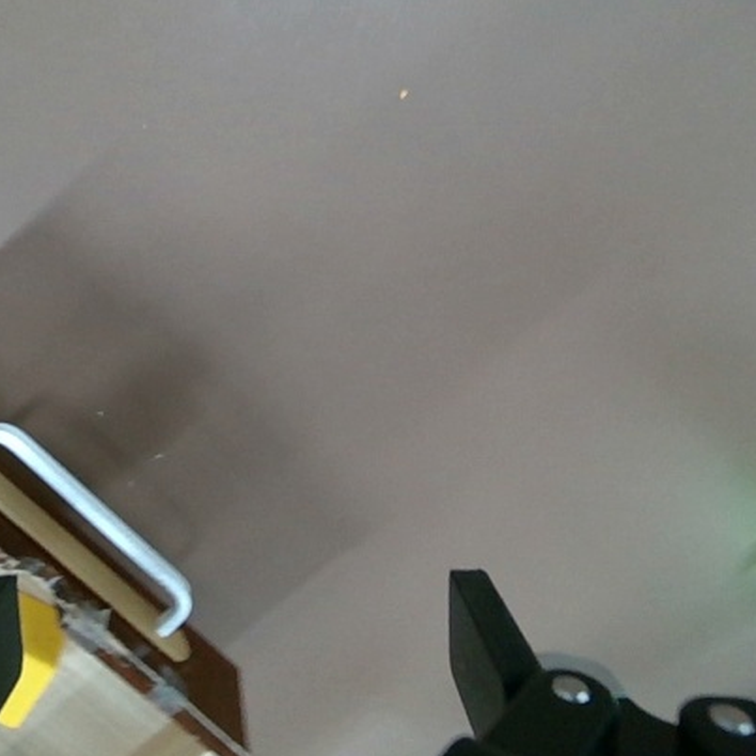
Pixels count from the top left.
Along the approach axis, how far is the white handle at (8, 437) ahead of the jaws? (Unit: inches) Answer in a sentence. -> Along the gripper's pointing direction, the white handle at (8, 437) lies ahead of the fingertips by 9.2 in.
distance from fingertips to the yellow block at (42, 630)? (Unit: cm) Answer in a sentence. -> The yellow block at (42, 630) is located 32.6 cm from the end effector's fingertips.
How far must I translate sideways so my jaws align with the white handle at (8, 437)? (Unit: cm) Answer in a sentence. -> Measured left/right from the fingertips, the white handle at (8, 437) sits 13.8 cm left.
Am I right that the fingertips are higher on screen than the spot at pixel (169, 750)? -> Yes.
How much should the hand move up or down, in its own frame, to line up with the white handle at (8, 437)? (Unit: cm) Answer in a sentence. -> The TCP, moving up or down in the gripper's own frame to center on the white handle at (8, 437), needs to go 3.3 cm down.
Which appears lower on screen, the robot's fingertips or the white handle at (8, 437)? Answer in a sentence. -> In the picture, the robot's fingertips appear lower than the white handle at (8, 437).
